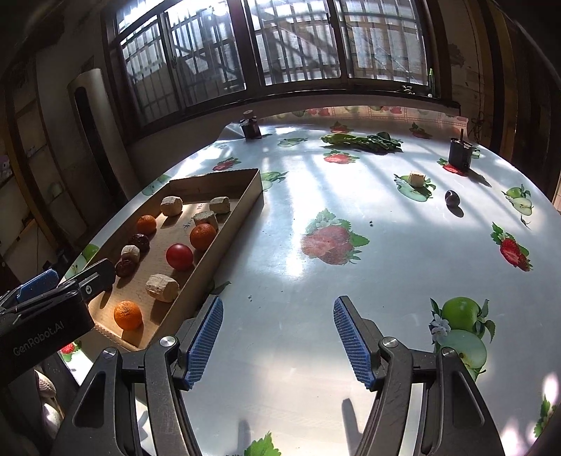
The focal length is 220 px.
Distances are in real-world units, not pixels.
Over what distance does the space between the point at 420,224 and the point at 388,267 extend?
3.60 inches

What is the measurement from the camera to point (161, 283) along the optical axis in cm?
18.6

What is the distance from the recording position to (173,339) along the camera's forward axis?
7.5cm

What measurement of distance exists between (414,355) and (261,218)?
248 mm

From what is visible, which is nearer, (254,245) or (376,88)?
(254,245)

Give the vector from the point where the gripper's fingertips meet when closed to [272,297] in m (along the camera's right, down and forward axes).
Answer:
(-0.005, 0.013, 0.061)

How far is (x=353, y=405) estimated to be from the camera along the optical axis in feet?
0.35

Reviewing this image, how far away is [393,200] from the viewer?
269 millimetres

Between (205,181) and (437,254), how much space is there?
0.37 metres

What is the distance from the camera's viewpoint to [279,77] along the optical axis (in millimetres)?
1157

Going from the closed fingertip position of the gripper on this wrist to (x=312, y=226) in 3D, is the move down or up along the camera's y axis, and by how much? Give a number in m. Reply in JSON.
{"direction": "up", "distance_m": 0.055}

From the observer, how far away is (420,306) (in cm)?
15.0

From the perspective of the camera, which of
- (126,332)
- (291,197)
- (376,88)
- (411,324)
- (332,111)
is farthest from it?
(376,88)

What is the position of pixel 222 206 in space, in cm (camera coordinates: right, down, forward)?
(-7.8, -5.0, 29.6)

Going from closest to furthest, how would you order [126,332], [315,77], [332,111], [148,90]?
[126,332], [332,111], [315,77], [148,90]

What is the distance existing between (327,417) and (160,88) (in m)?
2.21

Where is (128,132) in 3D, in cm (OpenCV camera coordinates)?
(-142.2, -105.1, 148.9)

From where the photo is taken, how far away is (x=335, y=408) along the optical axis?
10.9 centimetres

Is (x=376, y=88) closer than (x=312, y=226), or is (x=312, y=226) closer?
(x=312, y=226)

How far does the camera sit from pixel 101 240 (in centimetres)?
30.9

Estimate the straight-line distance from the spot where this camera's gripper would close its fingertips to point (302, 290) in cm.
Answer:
6.5

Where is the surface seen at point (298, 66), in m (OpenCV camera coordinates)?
(0.140, -1.164, 1.074)

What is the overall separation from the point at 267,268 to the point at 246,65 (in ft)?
5.11

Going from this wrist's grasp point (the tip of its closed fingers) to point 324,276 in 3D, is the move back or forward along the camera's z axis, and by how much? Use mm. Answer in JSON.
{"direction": "forward", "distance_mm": 68}

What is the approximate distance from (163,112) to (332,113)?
66.39 inches

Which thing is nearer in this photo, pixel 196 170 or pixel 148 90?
pixel 196 170

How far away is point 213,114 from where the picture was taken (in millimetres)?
1270
